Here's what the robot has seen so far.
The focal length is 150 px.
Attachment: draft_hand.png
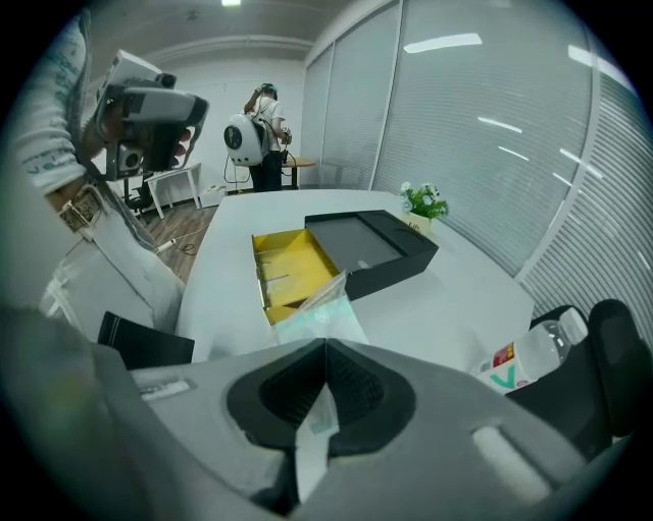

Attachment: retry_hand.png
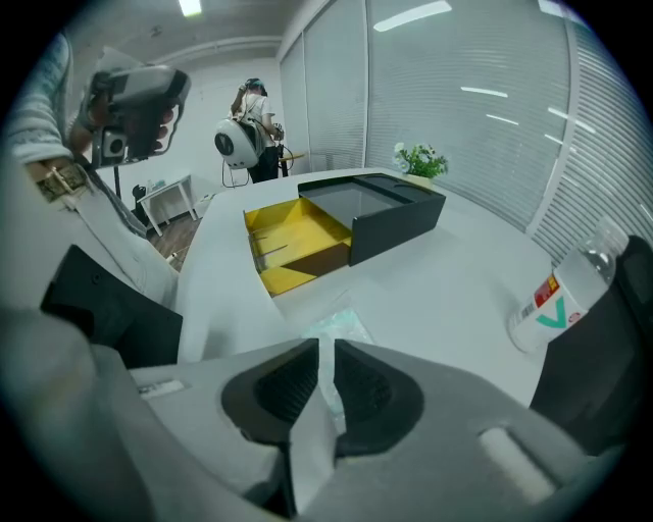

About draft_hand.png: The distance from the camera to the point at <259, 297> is 262 mm.
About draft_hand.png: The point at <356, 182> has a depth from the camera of 1344 mm.
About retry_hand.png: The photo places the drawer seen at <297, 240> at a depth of 283 mm.
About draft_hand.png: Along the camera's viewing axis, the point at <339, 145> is 1441 mm out.
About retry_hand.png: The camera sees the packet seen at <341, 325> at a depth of 163 mm.
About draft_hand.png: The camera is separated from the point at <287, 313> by 221 mm.
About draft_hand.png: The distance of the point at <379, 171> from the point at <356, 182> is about 324 mm.
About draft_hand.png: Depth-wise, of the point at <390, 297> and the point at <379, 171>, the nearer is the point at <390, 297>.
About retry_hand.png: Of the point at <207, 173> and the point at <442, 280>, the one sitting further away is the point at <207, 173>.
